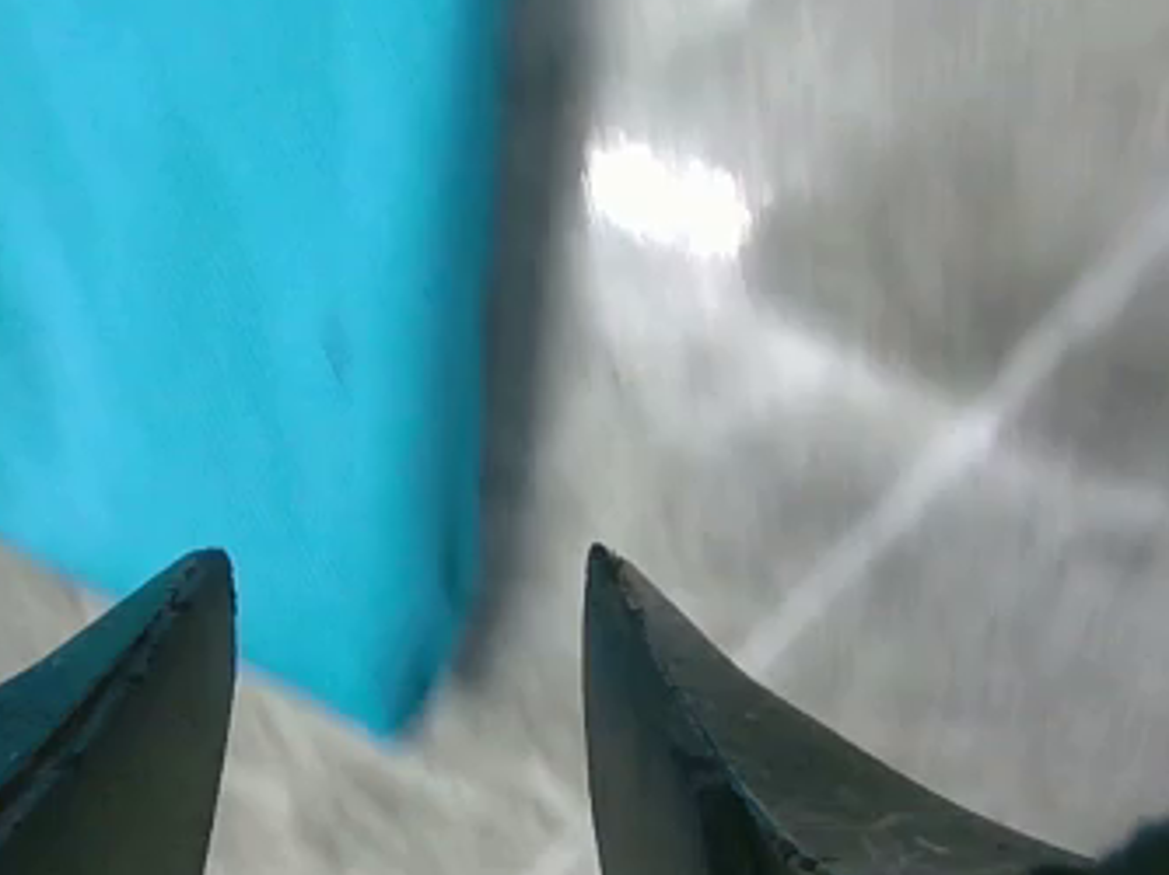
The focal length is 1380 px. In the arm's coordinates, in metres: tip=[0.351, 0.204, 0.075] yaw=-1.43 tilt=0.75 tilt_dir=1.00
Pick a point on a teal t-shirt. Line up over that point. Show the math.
Teal t-shirt: pixel (5, 36)
Spot straight below the gripper: (675, 397)
Offset right in the image: about -0.116 m
Offset up in the image: about 0.043 m
Image right, in the arm's axes = (cos(yaw), sin(yaw)) = (cos(-1.43), sin(-1.43)) = (0.140, -0.990)
Image up, in the arm's axes = (-sin(yaw), cos(yaw)) = (0.990, 0.140)
Move = offset right * image right + offset up * image up = -0.116 * (0.140, -0.990) + 0.043 * (0.990, 0.140) = (0.026, 0.121) m
Target = tip + move = (0.351, 0.204) + (0.026, 0.121) = (0.377, 0.325) m
Length of the move = sqrt(0.026^2 + 0.121^2) = 0.124 m
Lined up before the move (within 0.02 m)? 0.124 >= 0.02, so no
